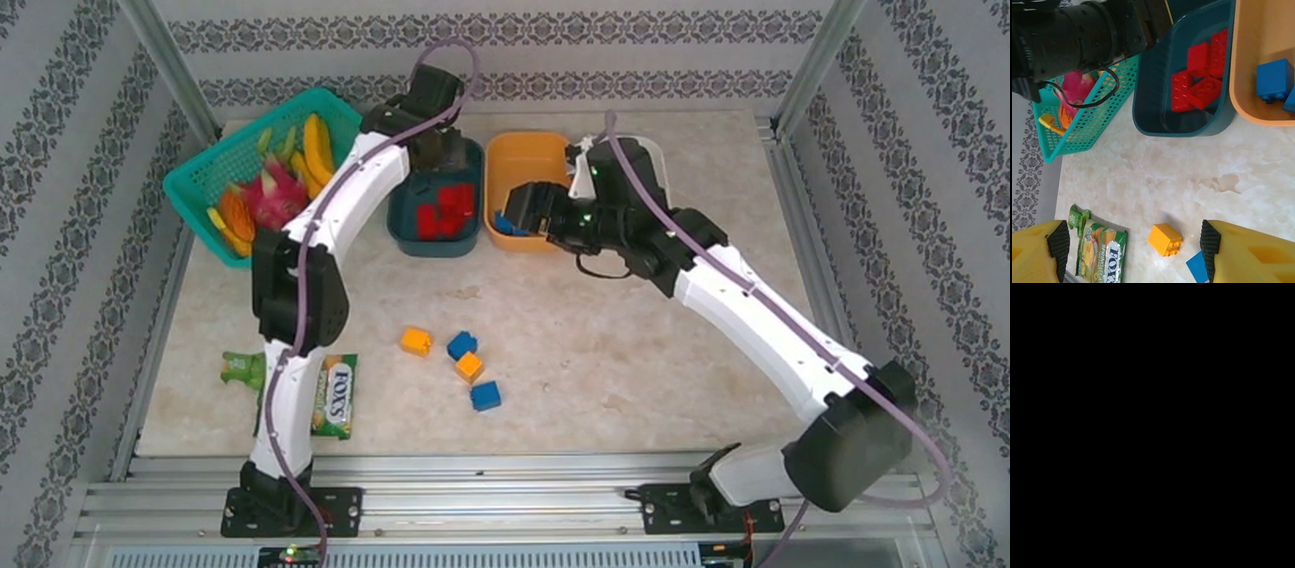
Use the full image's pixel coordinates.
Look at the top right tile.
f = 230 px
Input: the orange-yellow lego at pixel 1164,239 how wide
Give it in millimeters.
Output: 53 millimeters
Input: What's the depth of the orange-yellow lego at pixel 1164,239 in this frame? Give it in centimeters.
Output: 34.9 centimeters
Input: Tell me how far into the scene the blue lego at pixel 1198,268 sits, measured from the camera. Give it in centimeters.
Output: 30.4 centimeters
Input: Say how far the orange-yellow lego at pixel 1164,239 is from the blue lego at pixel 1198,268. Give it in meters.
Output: 0.063 meters
